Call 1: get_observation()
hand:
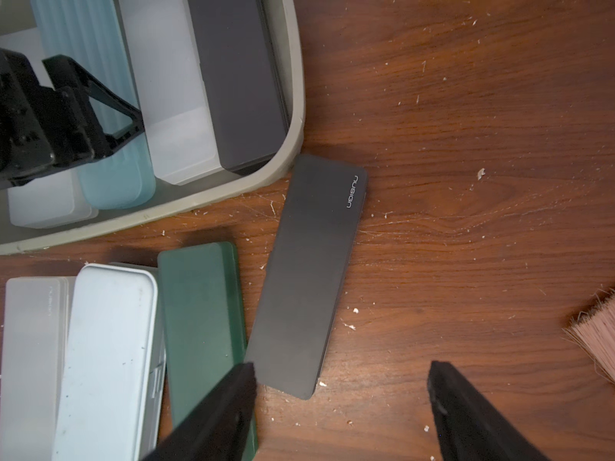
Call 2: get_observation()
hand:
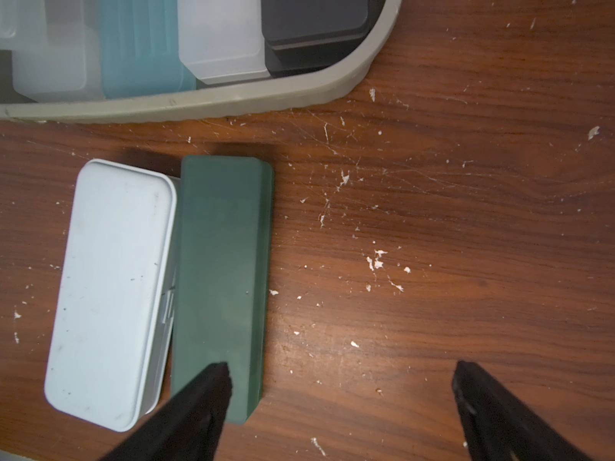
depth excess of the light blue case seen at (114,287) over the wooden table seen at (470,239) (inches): 1.2
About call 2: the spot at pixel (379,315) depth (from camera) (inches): 8.3
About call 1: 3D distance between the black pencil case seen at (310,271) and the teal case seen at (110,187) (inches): 8.8
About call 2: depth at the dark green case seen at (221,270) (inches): 8.3
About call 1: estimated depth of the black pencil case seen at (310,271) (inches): 9.1
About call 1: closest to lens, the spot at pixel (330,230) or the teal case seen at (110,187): spot at pixel (330,230)
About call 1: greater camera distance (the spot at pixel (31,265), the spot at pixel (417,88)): spot at pixel (31,265)
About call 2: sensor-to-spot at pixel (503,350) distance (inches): 7.5
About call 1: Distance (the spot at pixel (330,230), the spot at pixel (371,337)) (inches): 4.0
